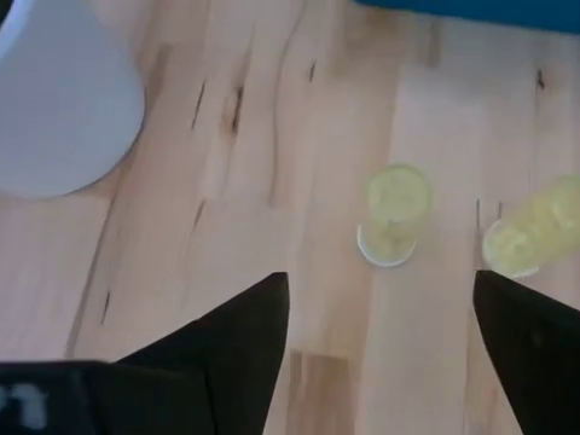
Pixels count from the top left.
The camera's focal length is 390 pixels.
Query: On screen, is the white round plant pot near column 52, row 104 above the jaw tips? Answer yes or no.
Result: Yes
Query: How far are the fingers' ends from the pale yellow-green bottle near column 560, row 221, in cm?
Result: 5.6
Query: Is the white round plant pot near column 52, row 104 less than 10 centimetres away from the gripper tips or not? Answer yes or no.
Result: No
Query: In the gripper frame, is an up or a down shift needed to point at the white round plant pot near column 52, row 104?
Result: up
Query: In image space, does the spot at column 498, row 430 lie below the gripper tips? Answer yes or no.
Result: Yes
